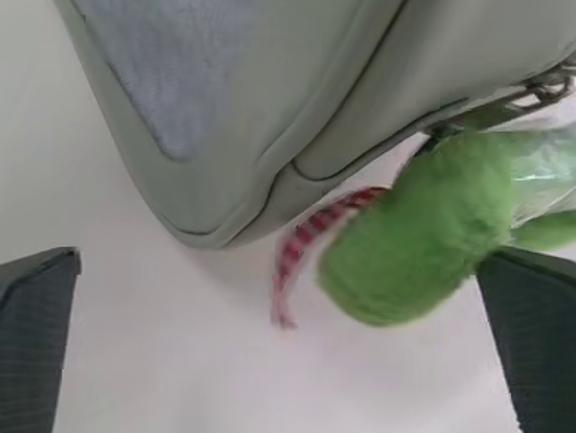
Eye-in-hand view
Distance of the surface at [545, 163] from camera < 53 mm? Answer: Nope.
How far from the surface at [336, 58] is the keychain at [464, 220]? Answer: 38 mm.
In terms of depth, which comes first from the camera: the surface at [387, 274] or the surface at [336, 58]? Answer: The surface at [336, 58].
